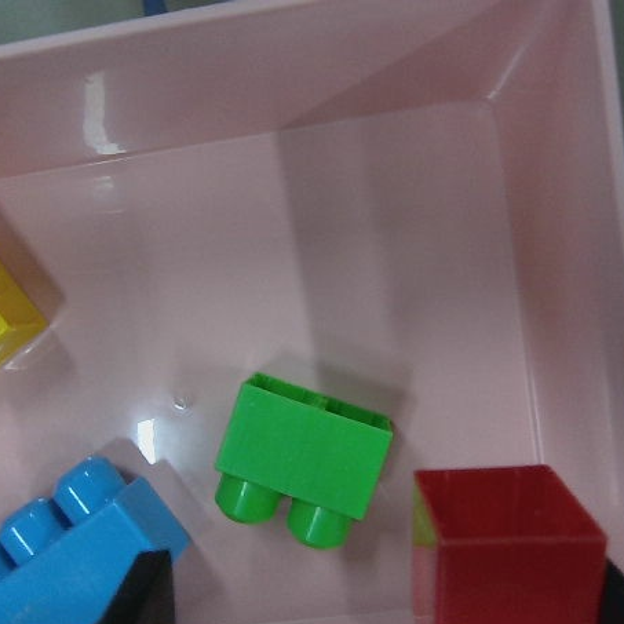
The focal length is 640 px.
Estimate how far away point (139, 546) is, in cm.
26.5
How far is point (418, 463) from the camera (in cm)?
28.6
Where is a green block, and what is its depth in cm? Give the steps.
Location: (302, 455)
Edge pixels: (224, 438), (375, 490)
Apparent span = √((375 - 224)² + (490 - 438)²) = 160 px
True span ≈ 6.4 cm
Depth = focal length × true span / apparent span = 640 × 6.4 / 160 = 25.6 cm
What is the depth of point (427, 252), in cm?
28.0
